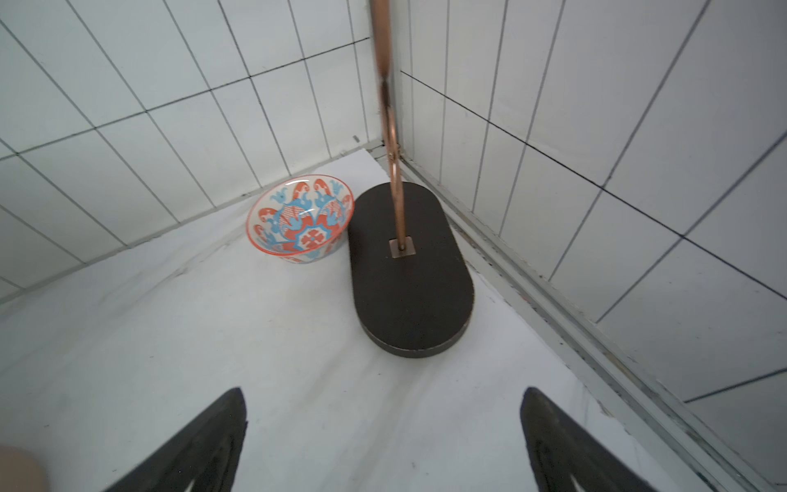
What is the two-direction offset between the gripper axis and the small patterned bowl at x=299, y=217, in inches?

Left 4.6 in, down 1.8 in.

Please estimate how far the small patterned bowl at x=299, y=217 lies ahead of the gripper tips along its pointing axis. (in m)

Approximately 0.280 m.

